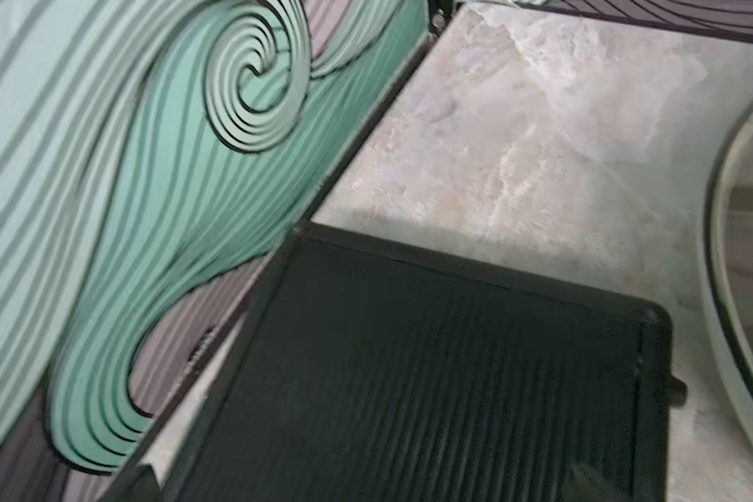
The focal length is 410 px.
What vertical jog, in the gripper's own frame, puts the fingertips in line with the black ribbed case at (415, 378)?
67mm down.

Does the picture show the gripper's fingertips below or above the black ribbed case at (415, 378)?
Below.

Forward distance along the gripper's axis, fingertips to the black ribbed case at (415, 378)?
99mm.

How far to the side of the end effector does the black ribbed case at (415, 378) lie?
29mm to the right.

